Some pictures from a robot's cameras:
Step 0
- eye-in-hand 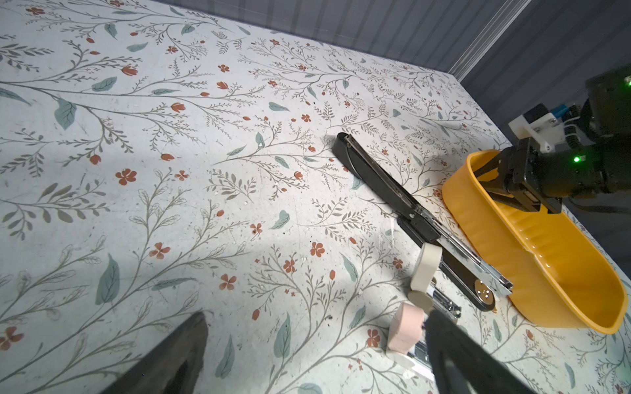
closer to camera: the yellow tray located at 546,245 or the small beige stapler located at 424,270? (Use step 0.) The small beige stapler.
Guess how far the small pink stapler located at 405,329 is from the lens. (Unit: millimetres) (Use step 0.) Approximately 164 mm.
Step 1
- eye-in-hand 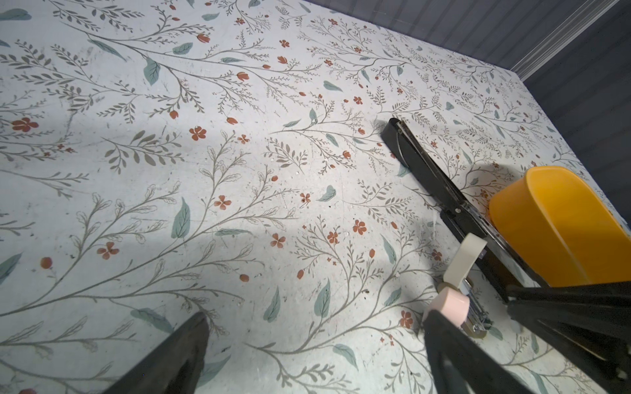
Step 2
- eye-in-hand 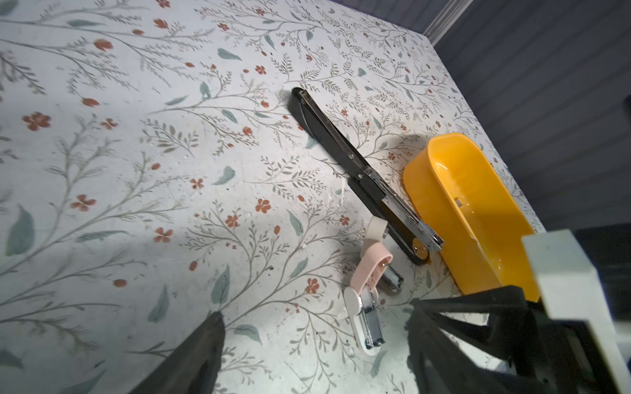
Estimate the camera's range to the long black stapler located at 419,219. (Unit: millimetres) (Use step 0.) Maybe 285 mm.
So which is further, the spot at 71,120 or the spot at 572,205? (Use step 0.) I'd go with the spot at 572,205.
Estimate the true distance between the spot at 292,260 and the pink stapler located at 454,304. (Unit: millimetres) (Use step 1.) Just about 134 mm.
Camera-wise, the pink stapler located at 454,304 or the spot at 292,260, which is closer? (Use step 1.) Should be the pink stapler located at 454,304.
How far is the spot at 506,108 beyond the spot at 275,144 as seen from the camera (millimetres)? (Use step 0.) The spot at 506,108 sits 356 mm further back.
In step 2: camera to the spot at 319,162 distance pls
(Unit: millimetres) Maybe 304 mm.
